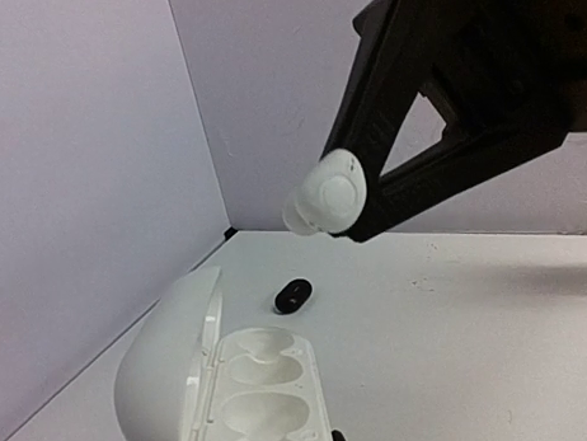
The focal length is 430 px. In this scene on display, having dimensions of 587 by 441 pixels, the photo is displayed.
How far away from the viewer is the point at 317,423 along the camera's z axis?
0.07 metres

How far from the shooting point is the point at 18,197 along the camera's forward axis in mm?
507

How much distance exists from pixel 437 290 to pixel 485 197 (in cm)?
22.8

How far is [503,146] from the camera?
0.386 ft

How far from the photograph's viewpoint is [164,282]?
0.77m

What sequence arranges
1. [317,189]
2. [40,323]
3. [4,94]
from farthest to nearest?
[40,323] > [4,94] > [317,189]

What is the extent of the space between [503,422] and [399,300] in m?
0.24

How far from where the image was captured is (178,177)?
2.663 ft

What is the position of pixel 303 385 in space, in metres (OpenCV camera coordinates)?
(0.002, 0.032, 0.080)

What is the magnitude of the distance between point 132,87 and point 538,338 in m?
0.72

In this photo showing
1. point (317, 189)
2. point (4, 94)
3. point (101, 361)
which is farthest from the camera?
point (101, 361)

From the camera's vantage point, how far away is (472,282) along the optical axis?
22.48 inches

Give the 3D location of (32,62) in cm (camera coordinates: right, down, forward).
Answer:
(-37.1, -23.1, 51.5)

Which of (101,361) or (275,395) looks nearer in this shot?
(275,395)

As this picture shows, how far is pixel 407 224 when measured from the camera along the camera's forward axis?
774 mm

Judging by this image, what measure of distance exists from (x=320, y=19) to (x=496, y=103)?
646 millimetres

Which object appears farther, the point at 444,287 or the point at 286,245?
the point at 286,245

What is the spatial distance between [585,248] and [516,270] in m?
0.13

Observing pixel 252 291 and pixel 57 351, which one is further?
pixel 252 291

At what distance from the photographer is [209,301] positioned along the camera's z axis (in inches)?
3.59

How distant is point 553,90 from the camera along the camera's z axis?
110mm

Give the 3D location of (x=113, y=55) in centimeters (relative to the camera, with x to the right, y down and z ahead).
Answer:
(-30.1, -28.4, 65.5)

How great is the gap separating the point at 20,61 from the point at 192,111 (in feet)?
1.29
